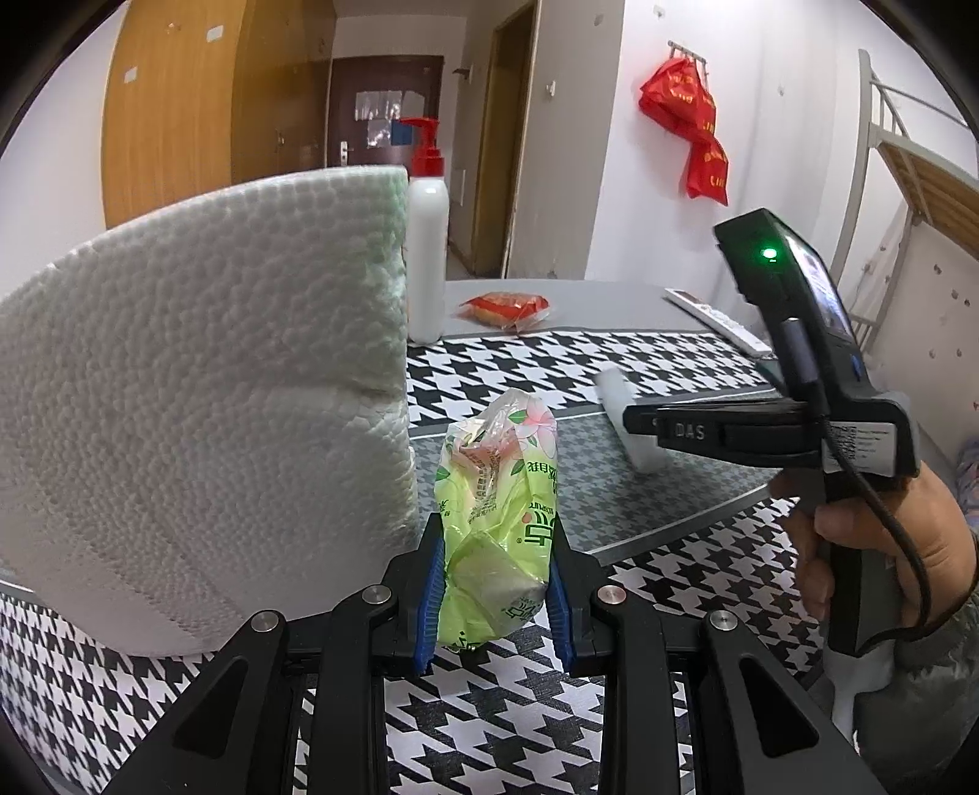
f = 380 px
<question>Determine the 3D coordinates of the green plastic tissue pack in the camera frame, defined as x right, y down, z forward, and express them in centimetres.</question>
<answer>(0.2, 1.3, 11.6)</answer>
